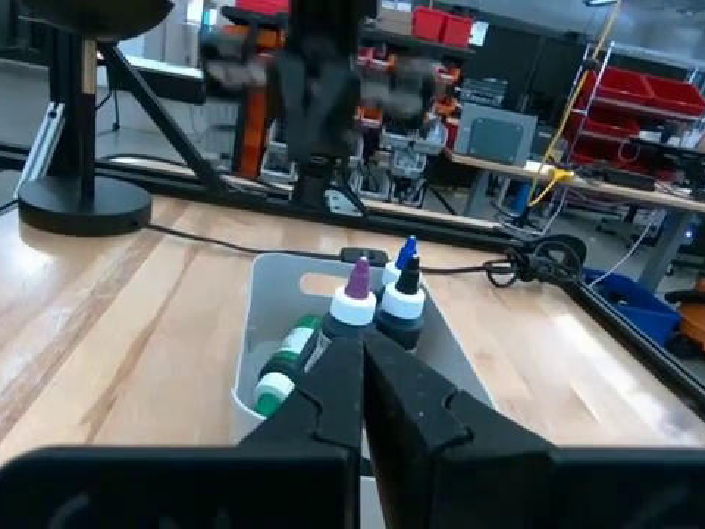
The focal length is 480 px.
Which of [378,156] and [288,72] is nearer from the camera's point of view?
[288,72]

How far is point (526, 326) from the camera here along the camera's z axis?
55.0cm

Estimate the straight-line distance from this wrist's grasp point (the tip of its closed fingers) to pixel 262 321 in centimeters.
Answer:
29.3

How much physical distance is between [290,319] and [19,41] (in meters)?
6.040

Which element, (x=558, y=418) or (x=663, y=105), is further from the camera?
(x=663, y=105)

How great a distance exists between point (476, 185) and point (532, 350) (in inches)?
82.33

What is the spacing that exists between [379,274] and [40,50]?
19.978 feet

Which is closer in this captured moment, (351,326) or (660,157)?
(351,326)

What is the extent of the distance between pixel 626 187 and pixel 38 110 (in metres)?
3.978

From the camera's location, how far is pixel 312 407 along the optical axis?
0.069 metres

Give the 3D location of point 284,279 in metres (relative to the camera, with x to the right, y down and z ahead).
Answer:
(-0.056, 0.012, 0.384)

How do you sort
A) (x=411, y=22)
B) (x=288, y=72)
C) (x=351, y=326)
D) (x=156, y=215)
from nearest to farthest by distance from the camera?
(x=351, y=326)
(x=288, y=72)
(x=156, y=215)
(x=411, y=22)

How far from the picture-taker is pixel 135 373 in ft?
1.092

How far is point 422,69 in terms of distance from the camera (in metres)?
0.353

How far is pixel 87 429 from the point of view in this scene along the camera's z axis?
0.279 metres

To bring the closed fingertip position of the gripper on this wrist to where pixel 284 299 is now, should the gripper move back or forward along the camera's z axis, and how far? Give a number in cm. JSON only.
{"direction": "forward", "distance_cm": 28.0}

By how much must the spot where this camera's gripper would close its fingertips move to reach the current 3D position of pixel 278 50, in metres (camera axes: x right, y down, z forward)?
(-0.056, -0.175, 0.235)

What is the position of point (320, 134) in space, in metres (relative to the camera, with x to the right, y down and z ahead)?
(-0.023, -0.092, 0.339)

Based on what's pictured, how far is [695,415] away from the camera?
1.492 feet

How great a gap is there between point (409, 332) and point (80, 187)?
18.90 inches

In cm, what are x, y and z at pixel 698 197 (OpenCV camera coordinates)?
(176.4, -34.2, 258.7)

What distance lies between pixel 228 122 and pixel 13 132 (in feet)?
5.136

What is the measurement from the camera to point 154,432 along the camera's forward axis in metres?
0.289

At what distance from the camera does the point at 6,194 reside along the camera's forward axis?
2582mm

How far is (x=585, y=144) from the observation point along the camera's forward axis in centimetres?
374.0

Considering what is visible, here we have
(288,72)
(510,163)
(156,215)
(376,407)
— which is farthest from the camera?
(510,163)

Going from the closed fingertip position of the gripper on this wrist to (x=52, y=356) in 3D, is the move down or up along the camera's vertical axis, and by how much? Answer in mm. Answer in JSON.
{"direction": "down", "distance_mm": 47}
